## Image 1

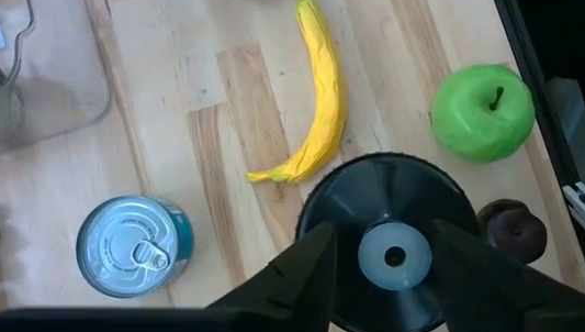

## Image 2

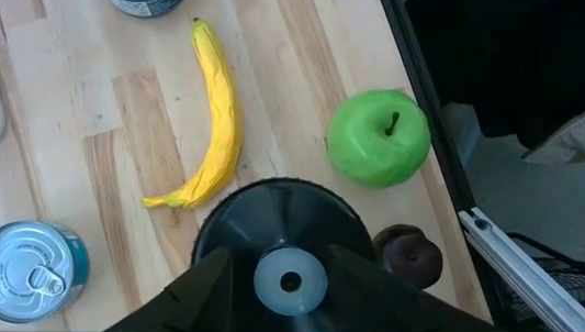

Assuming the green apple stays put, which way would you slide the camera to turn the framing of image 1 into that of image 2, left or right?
right

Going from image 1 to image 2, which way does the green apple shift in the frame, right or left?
left

